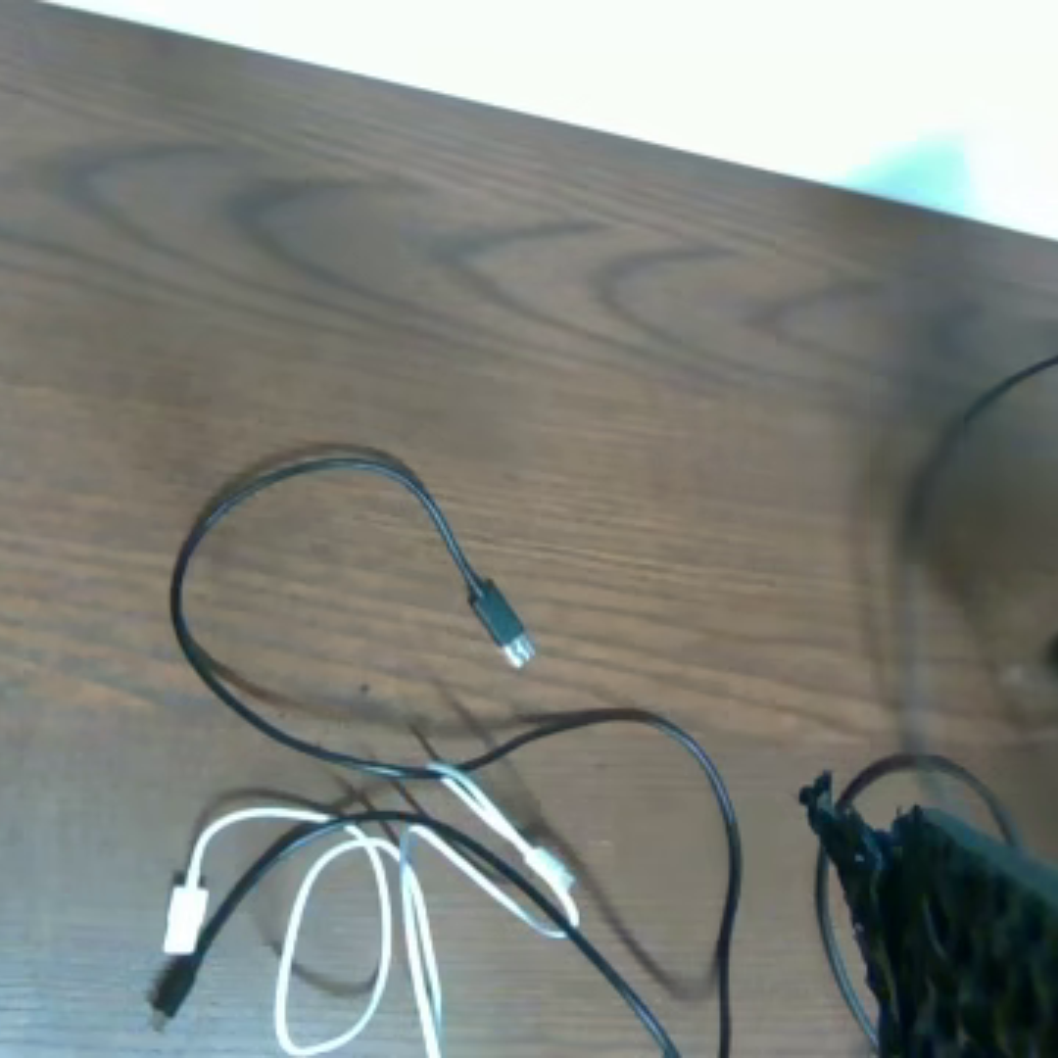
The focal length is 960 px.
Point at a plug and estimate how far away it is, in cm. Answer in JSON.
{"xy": [495, 612], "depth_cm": 47.0}
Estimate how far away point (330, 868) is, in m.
0.42
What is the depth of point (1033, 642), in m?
0.57
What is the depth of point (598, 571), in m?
0.50
